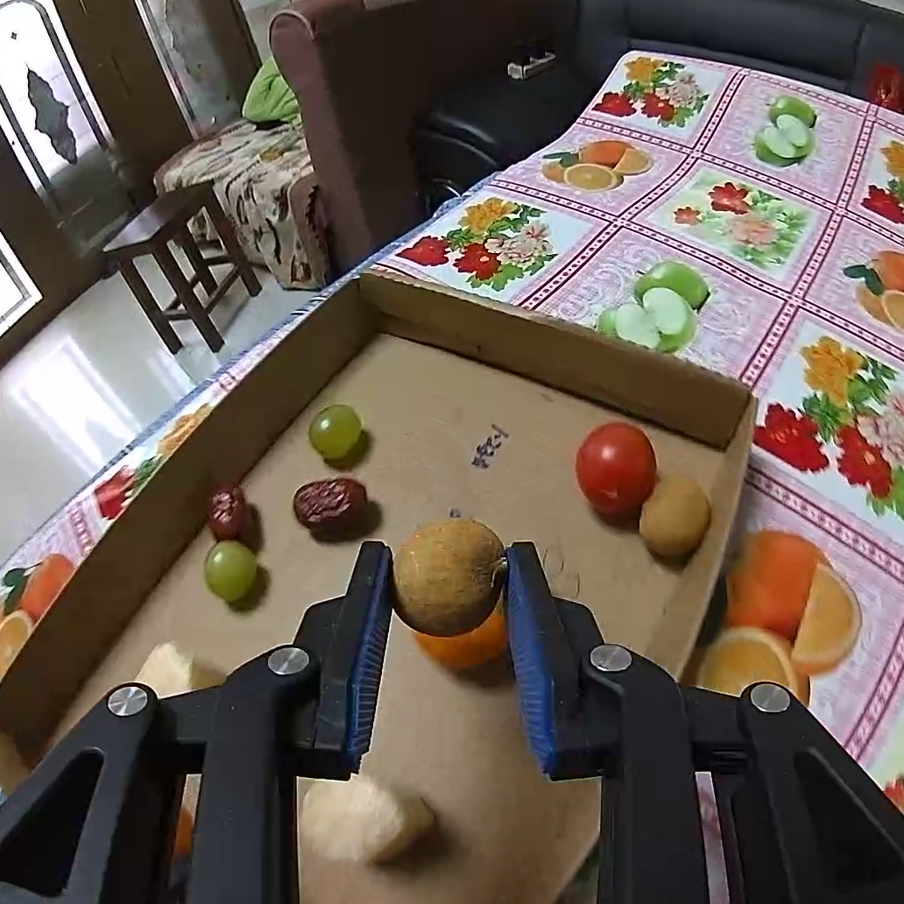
Would you say the box seen at 480,399 is farther from the viewer than the small round yellow-brown fruit seen at 451,568, or closer to the viewer?
A: farther B: closer
A
In the robot's view, is the brown fruit seen at 324,505 narrower than 0.01 metres?
A: Yes B: No
B
Using the small round yellow-brown fruit seen at 451,568 as the baseline, is the red tomato seen at 616,466 closer to the camera or farther from it?
A: farther B: closer
A
Toward the box seen at 480,399, does the small round yellow-brown fruit seen at 451,568 need to move up or down in the image?
A: down B: up
B
The red tomato seen at 616,466 is where the brown fruit seen at 324,505 has to end up. Which way does it move, left or right?
A: right B: left
A
in this photo, which way does the box seen at 480,399 have to slide to end up at the brown fruit seen at 324,505: right or left?
A: left B: right
A
Please say whether the small round yellow-brown fruit seen at 451,568 appears left or right of the red tomato seen at 616,466 in the photo.
A: left B: right
A
